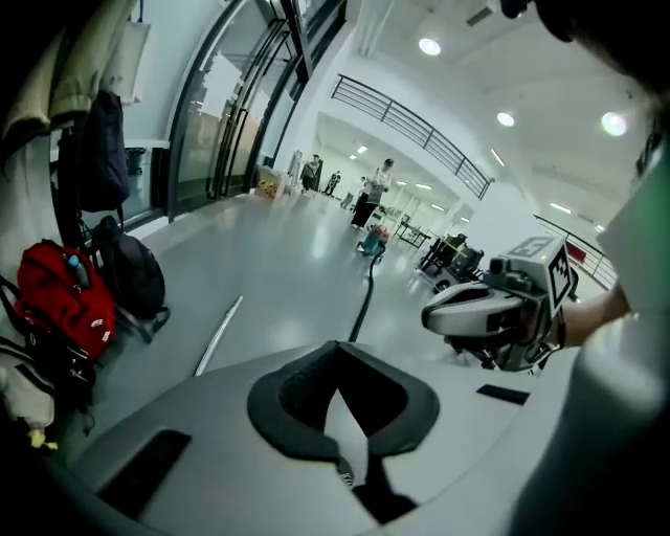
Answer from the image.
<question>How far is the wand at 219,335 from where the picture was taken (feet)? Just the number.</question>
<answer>1.9</answer>
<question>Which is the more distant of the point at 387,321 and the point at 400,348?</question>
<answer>point at 387,321</answer>
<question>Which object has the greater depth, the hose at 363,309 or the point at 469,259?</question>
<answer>point at 469,259</answer>
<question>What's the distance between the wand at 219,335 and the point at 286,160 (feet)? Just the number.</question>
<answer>11.5</answer>
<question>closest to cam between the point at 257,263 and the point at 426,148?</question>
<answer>point at 257,263</answer>
